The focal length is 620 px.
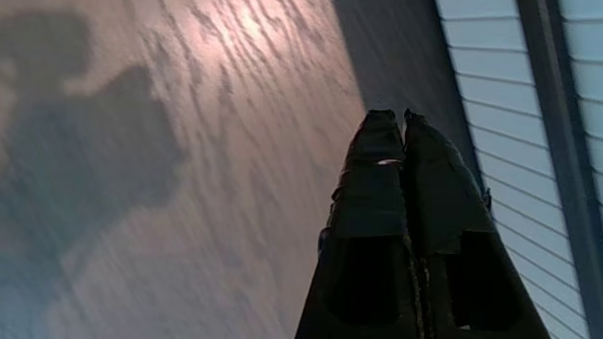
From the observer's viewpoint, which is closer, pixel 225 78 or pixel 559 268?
pixel 559 268

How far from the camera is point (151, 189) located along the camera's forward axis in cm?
55.0

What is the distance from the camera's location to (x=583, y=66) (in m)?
0.30

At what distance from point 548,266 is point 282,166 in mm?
253

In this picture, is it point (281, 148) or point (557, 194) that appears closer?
point (557, 194)

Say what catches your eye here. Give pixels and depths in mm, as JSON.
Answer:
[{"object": "handle", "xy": [549, 109], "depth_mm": 325}]

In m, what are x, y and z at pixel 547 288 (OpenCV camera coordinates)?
(0.179, 0.087, 0.435)

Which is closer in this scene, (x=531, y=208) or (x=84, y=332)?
(x=531, y=208)

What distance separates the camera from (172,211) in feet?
1.83

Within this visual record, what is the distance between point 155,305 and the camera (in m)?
0.57

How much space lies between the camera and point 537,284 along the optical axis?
447 millimetres

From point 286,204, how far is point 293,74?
0.402 ft

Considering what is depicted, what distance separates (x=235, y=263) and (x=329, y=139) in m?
0.14

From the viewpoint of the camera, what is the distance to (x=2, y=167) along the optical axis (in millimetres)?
520

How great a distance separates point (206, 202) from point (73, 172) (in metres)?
0.12

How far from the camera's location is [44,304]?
54.7 centimetres

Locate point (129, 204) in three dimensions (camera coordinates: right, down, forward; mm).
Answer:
(-150, 31, 548)

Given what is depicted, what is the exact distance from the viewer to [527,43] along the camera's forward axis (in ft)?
1.06
